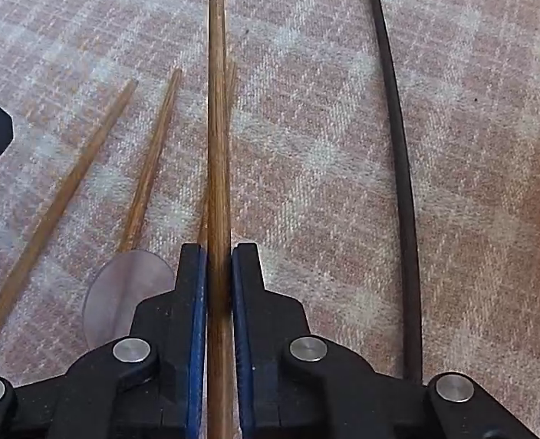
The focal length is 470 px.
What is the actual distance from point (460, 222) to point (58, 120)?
0.182m

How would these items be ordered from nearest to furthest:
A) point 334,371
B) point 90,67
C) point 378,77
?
point 334,371 < point 378,77 < point 90,67

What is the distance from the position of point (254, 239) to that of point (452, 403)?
0.371ft

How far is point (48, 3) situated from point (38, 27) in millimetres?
19

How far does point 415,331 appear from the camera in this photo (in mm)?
152

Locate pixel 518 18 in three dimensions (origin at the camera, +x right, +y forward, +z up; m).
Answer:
(0.125, 0.192, 0.091)

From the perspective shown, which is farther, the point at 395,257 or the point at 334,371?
the point at 395,257

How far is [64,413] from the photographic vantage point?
0.065 meters

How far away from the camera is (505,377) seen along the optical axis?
146 mm

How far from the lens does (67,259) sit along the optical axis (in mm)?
181

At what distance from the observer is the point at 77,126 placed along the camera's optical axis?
0.665 ft

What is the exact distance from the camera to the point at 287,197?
17.9 cm

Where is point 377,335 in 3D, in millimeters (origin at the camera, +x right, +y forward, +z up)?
(37, 158, -41)

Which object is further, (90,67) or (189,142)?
(90,67)

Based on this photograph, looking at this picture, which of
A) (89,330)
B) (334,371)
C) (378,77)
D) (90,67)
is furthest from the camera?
(90,67)

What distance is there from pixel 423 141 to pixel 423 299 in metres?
0.062

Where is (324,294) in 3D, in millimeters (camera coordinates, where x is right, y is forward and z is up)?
(19, 166, -27)

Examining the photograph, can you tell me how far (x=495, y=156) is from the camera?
0.173 metres

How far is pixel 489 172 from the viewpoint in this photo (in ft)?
0.562

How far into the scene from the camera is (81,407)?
6.7 centimetres

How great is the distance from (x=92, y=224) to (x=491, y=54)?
190 millimetres

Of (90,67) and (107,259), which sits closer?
(107,259)

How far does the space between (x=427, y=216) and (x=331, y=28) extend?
0.320ft
